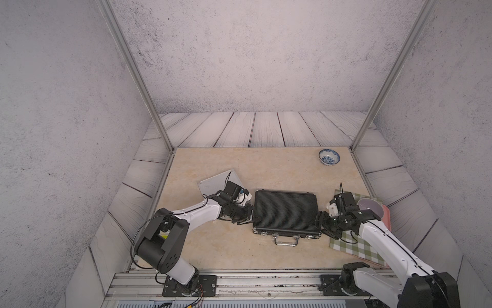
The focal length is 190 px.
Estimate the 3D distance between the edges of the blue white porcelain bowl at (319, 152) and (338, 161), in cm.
11.9
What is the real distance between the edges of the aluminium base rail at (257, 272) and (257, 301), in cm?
9.2
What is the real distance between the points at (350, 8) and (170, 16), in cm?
68.7
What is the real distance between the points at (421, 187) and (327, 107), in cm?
55.6
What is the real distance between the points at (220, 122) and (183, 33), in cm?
45.5
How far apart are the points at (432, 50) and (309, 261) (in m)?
0.940
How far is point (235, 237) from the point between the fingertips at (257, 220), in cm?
13.0
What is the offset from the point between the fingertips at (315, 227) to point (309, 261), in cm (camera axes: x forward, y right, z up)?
-2.8, -3.1, -13.5
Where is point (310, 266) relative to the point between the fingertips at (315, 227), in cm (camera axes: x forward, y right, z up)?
-4.3, -3.3, -14.5
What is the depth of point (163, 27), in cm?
77.4
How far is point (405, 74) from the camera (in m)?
0.848
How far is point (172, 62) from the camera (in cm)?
87.6
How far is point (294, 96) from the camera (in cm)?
100.8
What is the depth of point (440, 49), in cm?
69.1
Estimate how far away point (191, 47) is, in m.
0.831
